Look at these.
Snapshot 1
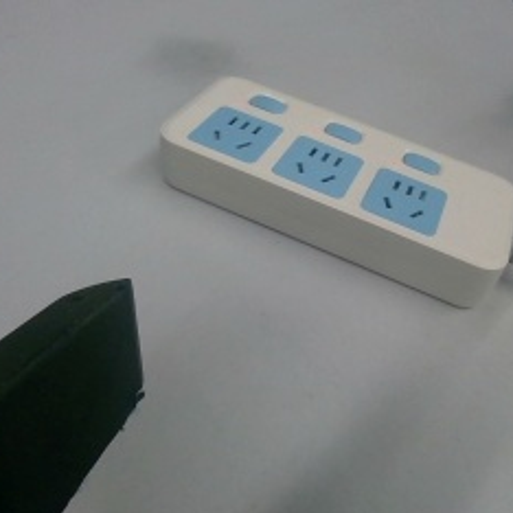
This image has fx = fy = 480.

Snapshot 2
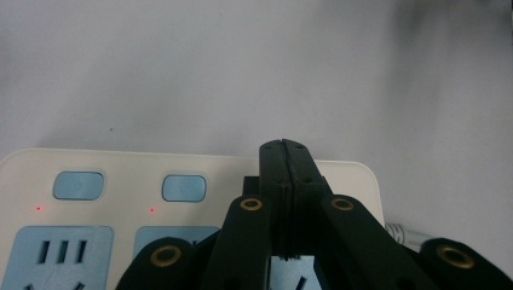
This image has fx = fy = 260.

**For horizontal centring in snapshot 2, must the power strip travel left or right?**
Right.

